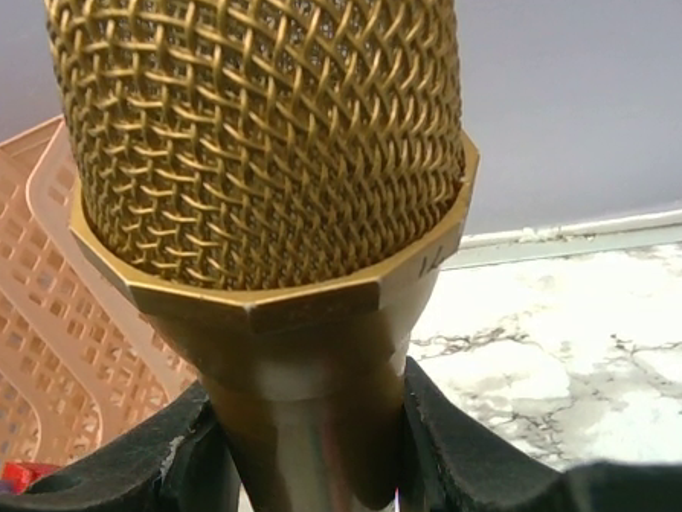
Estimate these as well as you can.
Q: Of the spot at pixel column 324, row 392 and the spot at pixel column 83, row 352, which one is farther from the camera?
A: I think the spot at pixel column 83, row 352.
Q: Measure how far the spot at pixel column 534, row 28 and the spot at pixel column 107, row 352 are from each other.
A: About 425 millimeters.
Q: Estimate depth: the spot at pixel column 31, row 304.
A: I'd estimate 466 millimeters.
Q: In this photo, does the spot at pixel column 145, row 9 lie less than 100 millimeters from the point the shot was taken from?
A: yes
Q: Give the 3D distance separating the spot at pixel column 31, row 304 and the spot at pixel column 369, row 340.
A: Roughly 454 millimeters in a straight line.
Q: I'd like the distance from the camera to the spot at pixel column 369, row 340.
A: Close to 84 millimeters.
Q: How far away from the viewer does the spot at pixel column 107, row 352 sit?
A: Estimated at 524 millimeters.
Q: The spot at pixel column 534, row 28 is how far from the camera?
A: I'd say 386 millimeters.
